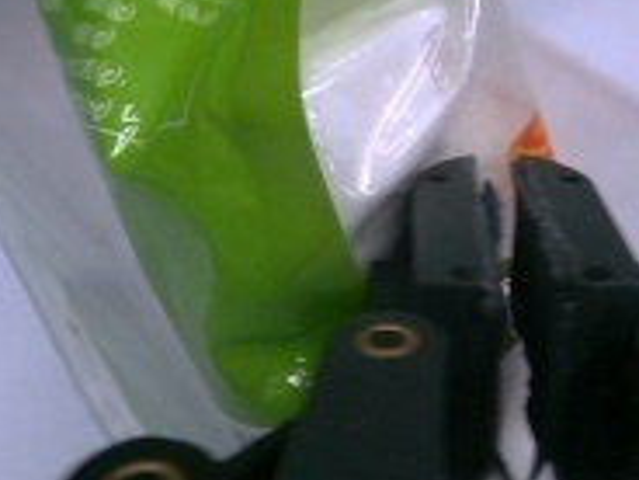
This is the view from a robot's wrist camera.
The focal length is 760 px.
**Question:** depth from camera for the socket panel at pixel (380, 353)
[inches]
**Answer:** No socket panel in view.

**Question:** Is it pixel (557, 408) or pixel (95, 440) that's closer to the camera?
**Answer:** Pixel (557, 408).

**Question:** Do you have the green packet in sight? (Y/N)
**Answer:** Y.

**Question:** Along the viewing direction, how far away is pixel (81, 398) in inches?
**Answer:** 7 inches.

